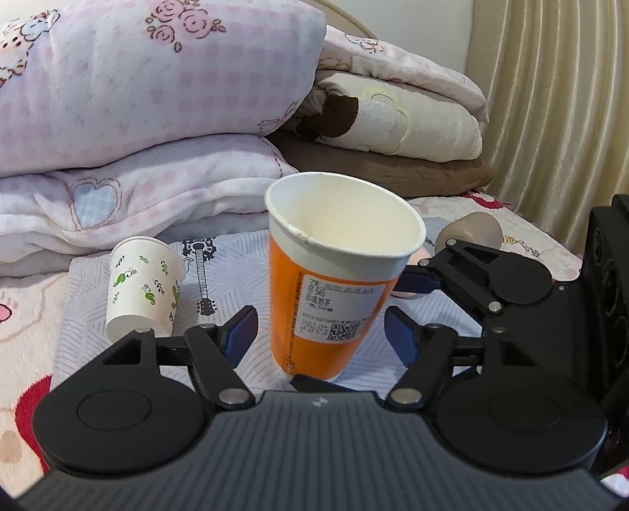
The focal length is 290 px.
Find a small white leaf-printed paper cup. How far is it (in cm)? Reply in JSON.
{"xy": [147, 272], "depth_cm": 19.9}
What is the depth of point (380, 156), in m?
0.574
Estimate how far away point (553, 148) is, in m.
0.808
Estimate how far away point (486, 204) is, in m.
0.727
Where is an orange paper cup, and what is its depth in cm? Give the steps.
Position in the image: (344, 236)
Edge pixels: (343, 176), (351, 356)
Size in the image = sqrt((351 - 343)^2 + (356 - 176)^2) = 180 px
Actual size: about 11.2 cm
Depth = focal length * actual size / size in the image = 290 * 11.2 / 180 = 18.0 cm
